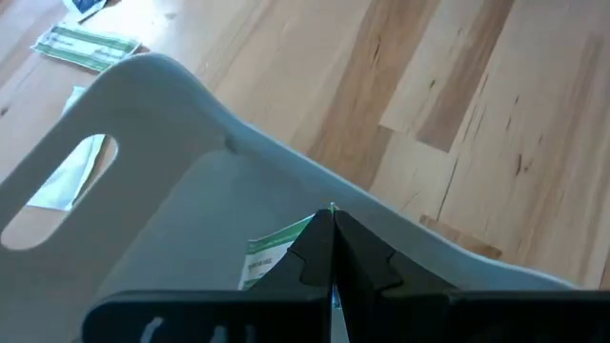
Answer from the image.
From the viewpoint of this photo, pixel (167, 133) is 16 cm away.
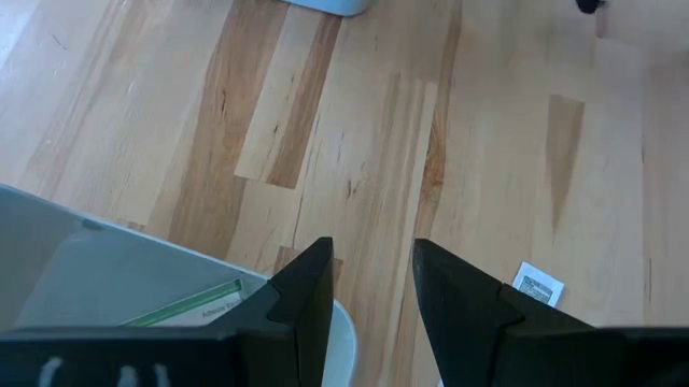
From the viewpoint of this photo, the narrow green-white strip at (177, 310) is 21 cm away.
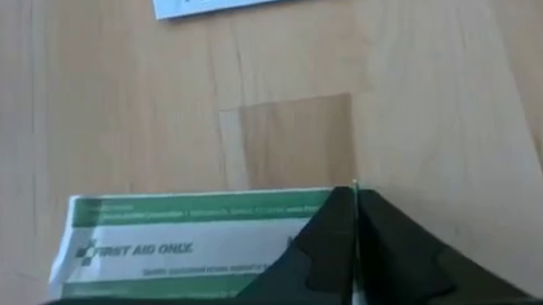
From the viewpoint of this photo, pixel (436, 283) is 6 cm away.
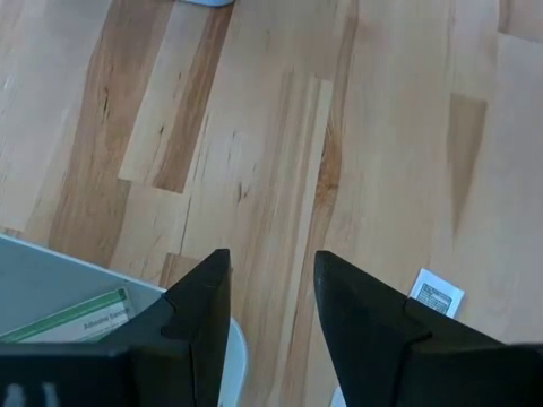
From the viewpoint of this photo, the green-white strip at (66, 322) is 20 cm away.
